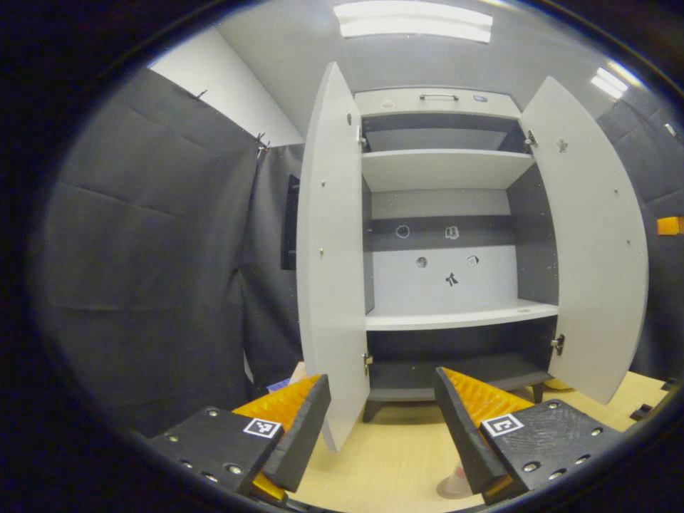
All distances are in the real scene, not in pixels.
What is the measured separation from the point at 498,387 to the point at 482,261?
47.6 cm

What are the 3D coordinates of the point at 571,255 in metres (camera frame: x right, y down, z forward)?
(0.485, -0.006, 0.300)

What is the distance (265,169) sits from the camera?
3.971 feet

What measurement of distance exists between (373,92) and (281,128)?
2.174 metres

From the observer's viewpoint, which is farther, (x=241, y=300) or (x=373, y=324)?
(x=241, y=300)

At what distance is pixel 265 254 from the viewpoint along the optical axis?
1080 millimetres

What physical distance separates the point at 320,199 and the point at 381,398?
1.548 ft

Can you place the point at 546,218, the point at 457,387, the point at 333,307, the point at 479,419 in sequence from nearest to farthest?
the point at 479,419
the point at 457,387
the point at 333,307
the point at 546,218

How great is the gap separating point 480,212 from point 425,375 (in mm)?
625

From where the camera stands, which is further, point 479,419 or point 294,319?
point 294,319

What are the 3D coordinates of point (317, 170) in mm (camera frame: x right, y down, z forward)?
(-39, -140, 307)

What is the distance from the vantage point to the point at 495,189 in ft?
2.167

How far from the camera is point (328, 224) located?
340 millimetres

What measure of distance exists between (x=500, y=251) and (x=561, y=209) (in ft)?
1.110

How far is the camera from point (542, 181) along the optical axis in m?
0.396

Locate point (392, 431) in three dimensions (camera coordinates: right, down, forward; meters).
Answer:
(0.101, 0.494, 0.395)

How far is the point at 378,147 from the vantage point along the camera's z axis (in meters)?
0.742

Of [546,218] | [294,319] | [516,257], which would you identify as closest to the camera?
[546,218]

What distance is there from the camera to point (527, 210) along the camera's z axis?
51.2 centimetres

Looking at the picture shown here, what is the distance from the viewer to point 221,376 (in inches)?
31.30

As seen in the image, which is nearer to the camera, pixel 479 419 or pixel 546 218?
pixel 479 419

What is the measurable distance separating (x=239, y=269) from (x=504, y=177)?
123.4cm

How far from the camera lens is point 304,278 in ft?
0.880
